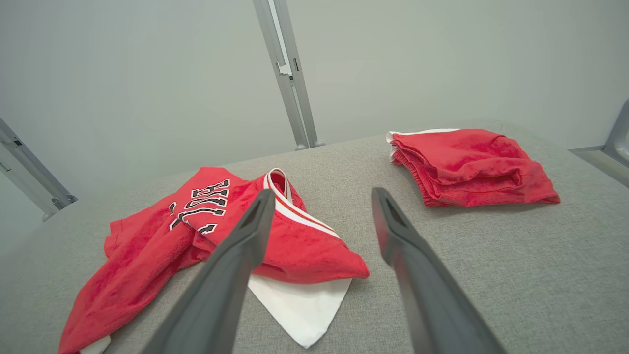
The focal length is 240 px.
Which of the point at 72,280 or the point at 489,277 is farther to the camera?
the point at 72,280

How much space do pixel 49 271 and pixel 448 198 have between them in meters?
0.58

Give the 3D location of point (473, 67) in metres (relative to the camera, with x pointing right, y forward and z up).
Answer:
(0.442, 0.656, 0.302)

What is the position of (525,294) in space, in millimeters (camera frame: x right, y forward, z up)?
(183, 202, -102)

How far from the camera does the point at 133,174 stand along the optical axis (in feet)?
2.91

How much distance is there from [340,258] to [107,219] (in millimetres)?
466

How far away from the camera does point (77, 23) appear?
610 mm

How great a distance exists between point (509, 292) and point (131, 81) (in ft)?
3.11

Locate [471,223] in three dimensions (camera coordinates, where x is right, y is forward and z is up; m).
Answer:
(0.176, 0.266, -0.052)

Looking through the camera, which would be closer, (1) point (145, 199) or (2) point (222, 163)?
(1) point (145, 199)

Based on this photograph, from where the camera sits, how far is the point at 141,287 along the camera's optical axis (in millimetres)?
257

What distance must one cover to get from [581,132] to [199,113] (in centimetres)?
121.8

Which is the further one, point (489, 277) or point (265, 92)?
point (265, 92)

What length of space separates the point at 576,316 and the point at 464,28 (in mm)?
675

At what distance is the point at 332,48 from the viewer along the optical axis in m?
0.66

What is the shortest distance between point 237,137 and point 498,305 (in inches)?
30.18

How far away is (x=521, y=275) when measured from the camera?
0.704ft

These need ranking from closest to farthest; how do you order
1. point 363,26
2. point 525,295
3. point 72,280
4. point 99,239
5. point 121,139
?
point 525,295
point 72,280
point 99,239
point 363,26
point 121,139

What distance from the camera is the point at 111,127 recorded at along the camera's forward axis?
781mm

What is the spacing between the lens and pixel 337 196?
347 millimetres

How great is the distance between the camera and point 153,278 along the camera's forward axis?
0.870 ft

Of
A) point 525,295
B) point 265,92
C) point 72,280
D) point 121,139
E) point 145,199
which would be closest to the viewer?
point 525,295

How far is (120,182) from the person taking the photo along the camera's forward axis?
907mm
